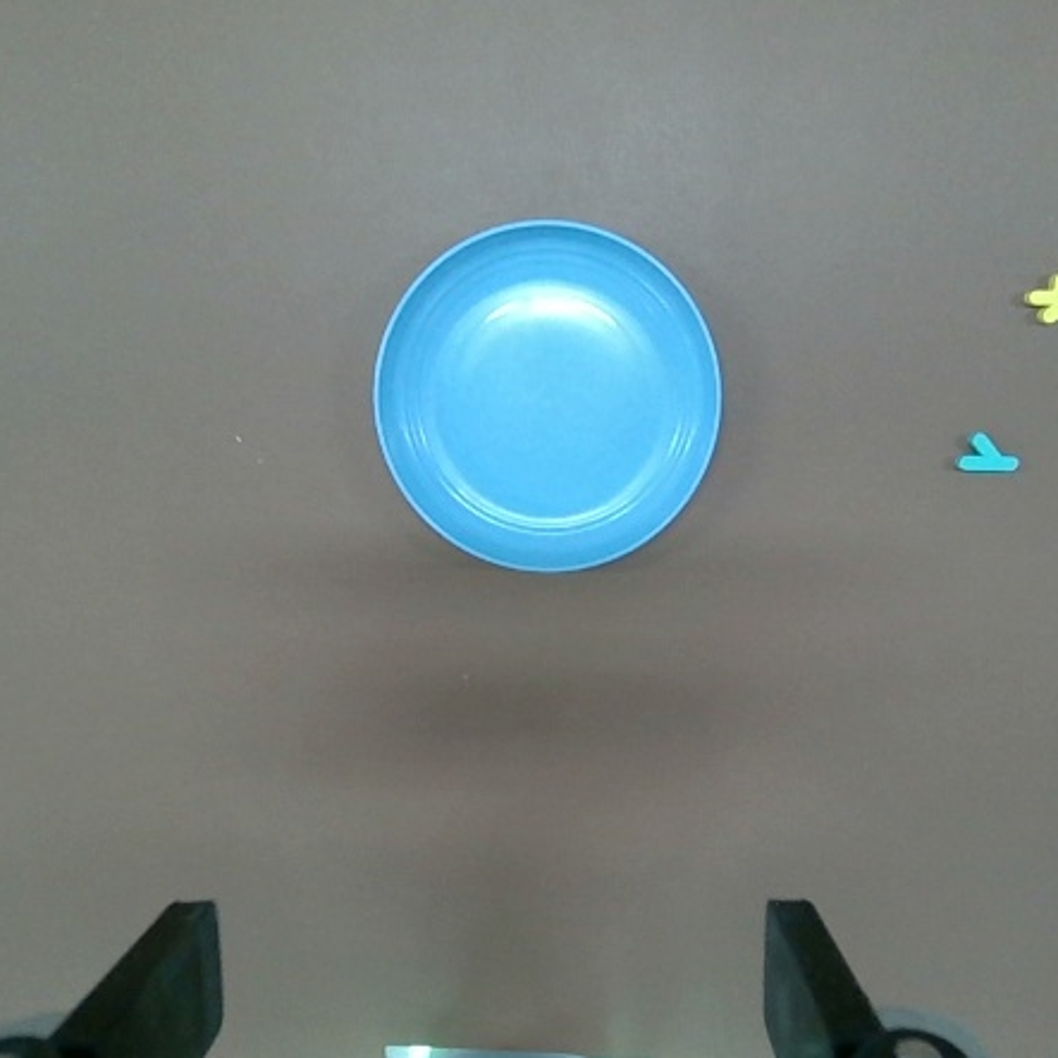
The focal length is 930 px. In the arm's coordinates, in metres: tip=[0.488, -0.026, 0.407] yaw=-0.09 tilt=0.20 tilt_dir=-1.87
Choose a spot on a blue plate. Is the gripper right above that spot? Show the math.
Blue plate: at (548, 395)
Where the gripper would land: (565, 484)
Gap right in the picture ≈ -0.010 m
Gap up in the picture ≈ 0.052 m
Picture right, in the arm's axes = (cos(yaw), sin(yaw)) = (cos(-0.09), sin(-0.09)) = (0.996, -0.090)
Picture up, in the arm's axes = (-sin(yaw), cos(yaw)) = (0.090, 0.996)
Move = gap right × picture right + gap up × picture up = -0.010 × (0.996, -0.090) + 0.052 × (0.090, 0.996) = (-0.005, 0.053) m
Goal = tip + move = (0.488, -0.026) + (-0.005, 0.053) = (0.483, 0.027) m
Distance to move = √((-0.005)² + 0.053²) = 0.053 m
Lined up (within 0.02 m)? 0.053 ≥ 0.02, so no
